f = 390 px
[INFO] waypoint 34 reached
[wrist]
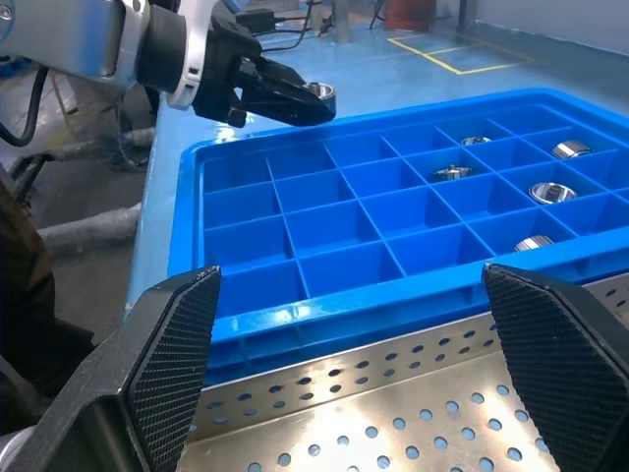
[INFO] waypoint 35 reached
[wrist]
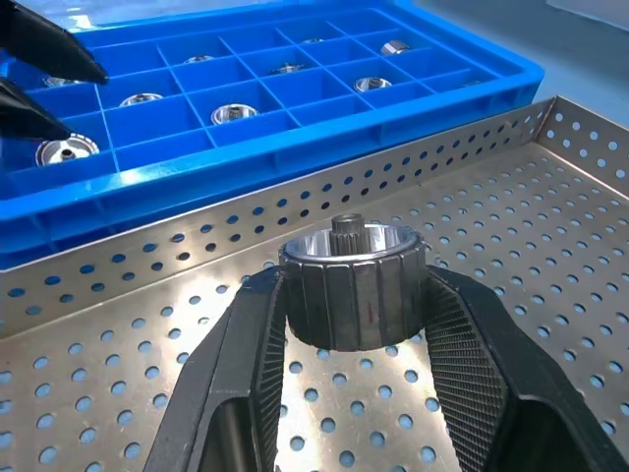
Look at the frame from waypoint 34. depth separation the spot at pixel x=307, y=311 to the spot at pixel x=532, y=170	10.0cm.
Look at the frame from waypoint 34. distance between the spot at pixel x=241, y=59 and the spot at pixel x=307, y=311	18.5cm.
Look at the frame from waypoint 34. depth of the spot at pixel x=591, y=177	30.2cm.
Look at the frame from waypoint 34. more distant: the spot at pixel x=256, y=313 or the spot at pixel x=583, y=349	The spot at pixel x=256, y=313.
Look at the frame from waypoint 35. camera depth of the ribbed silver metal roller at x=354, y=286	8.1cm.
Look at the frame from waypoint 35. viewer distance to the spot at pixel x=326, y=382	19.2cm.
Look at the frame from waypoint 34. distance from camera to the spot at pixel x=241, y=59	26.9cm.
